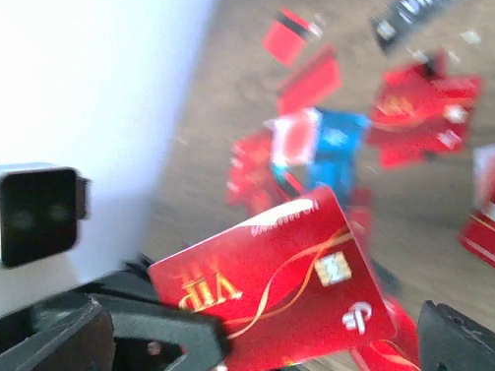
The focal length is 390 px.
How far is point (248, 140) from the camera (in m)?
0.48
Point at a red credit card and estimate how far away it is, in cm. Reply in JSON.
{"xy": [287, 282], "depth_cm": 13.7}
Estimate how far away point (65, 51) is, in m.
0.66
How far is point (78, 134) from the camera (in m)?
0.68
